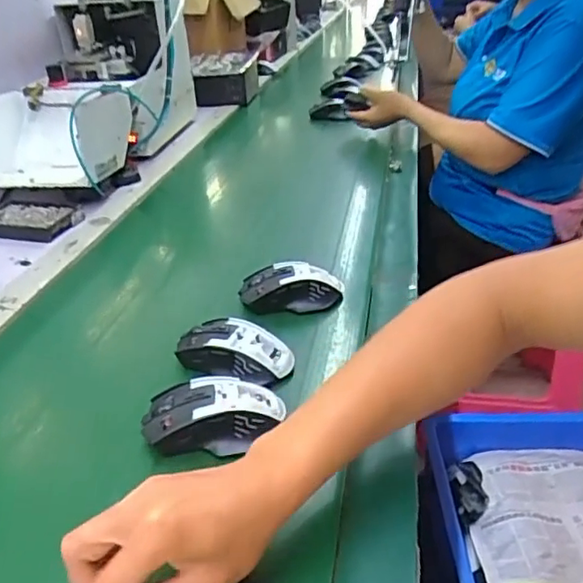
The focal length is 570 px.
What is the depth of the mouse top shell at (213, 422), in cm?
47.6
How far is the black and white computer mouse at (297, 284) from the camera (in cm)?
64.6
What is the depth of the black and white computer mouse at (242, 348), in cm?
55.1
